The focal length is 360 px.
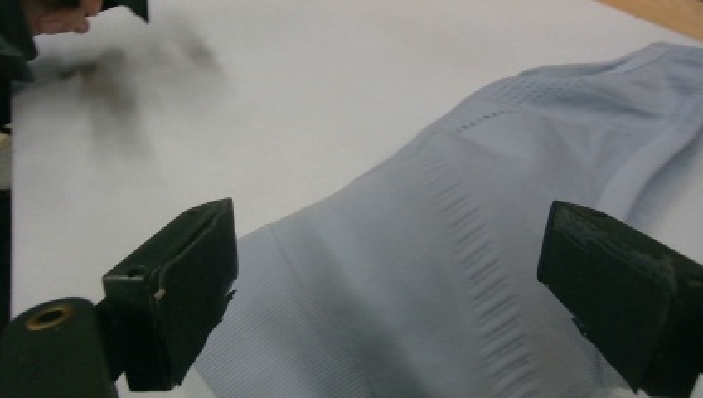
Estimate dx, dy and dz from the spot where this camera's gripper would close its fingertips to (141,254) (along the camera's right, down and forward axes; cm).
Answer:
(-4.8, 0.4, -4.4)

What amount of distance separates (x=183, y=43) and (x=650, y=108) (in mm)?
401

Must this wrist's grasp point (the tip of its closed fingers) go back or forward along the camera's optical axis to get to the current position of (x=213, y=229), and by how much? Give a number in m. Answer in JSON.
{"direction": "back", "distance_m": 0.031}

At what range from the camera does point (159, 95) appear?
323 millimetres

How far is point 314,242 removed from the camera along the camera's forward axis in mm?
181

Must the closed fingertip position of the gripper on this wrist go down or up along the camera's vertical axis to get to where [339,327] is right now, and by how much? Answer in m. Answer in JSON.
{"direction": "down", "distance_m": 0.052}

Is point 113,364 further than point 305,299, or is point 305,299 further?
point 305,299

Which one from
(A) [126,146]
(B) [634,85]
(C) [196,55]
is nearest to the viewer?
(B) [634,85]

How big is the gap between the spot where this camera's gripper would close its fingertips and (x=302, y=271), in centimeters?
7.9

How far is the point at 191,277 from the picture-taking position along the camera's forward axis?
0.073 m

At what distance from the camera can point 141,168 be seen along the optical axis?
271mm

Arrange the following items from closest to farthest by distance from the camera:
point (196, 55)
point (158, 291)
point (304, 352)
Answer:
point (158, 291) → point (304, 352) → point (196, 55)

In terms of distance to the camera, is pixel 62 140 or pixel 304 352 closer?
pixel 304 352

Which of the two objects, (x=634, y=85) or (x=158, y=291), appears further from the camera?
(x=634, y=85)

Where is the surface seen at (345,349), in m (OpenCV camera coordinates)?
(-0.002, 0.068, 0.162)

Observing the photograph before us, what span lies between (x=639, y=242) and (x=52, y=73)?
0.484 metres

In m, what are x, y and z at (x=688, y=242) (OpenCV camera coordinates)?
(0.178, 0.023, 0.188)

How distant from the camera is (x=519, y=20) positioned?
32.4 cm

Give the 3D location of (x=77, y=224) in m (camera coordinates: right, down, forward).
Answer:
(-0.188, 0.018, 0.245)

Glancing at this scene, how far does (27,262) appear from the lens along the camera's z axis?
0.761 ft

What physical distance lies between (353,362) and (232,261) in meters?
0.094

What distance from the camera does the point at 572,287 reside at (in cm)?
8.2

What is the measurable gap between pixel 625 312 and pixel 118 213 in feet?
0.915

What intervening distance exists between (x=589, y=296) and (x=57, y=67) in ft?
1.594

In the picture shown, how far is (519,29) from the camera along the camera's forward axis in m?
0.317

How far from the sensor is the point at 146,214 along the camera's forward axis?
0.799 ft
